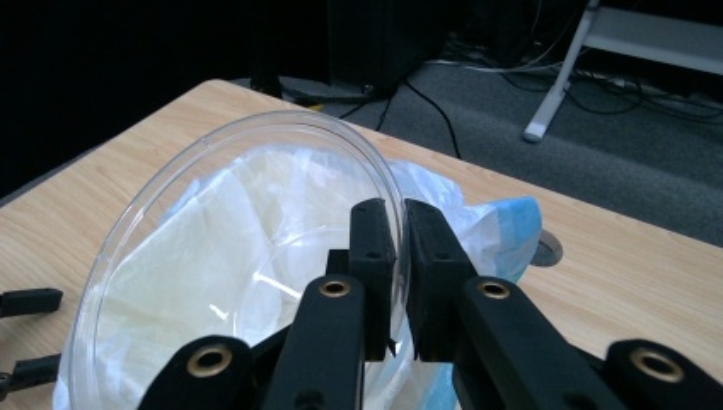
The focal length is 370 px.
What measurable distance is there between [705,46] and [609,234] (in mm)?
1499

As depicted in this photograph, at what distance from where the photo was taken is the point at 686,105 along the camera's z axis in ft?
5.348

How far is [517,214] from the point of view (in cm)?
18.5

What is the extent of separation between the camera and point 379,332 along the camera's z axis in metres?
0.079

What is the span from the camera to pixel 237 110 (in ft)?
1.796

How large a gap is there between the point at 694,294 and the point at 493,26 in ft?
5.928

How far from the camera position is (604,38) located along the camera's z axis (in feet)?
4.728

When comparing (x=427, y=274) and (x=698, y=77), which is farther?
(x=698, y=77)

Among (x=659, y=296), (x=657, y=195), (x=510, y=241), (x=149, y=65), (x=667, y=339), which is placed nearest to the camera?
(x=510, y=241)

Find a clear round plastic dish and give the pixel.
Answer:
(171, 231)

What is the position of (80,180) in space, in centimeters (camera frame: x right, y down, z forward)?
(-34.8, -3.0, 45.7)

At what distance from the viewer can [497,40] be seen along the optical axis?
1819mm

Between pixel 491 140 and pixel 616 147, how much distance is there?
483 mm

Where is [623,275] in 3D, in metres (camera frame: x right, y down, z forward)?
(0.245, 0.067, 0.344)

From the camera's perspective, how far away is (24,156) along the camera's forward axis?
0.918 m

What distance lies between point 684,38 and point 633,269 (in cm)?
152.9

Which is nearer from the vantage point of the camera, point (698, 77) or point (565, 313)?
point (565, 313)

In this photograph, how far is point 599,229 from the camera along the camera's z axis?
38.0 cm
